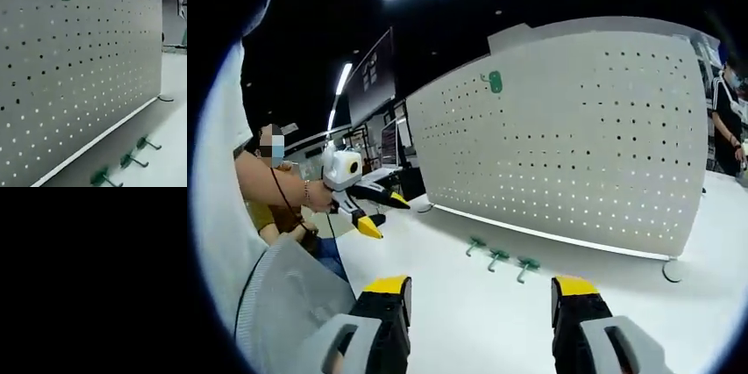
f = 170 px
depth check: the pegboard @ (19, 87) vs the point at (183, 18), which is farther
The point at (183, 18)

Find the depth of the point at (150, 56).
48.5 cm

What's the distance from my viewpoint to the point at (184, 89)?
63.7 cm

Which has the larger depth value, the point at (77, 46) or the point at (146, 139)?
The point at (146, 139)

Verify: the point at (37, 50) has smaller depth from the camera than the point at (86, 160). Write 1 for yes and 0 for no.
1

